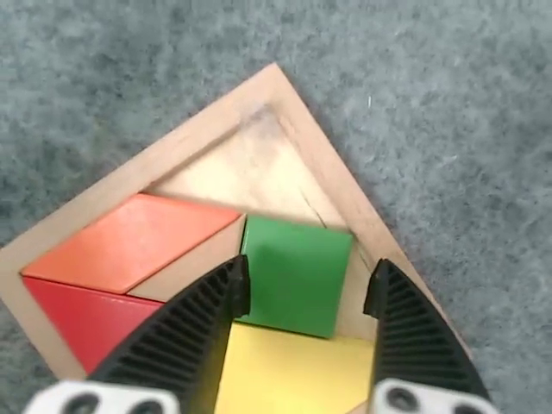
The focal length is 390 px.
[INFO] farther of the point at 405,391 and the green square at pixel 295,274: the green square at pixel 295,274
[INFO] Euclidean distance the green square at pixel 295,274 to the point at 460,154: 3 inches
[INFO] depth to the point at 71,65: 6 inches
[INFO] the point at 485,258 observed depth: 6 inches
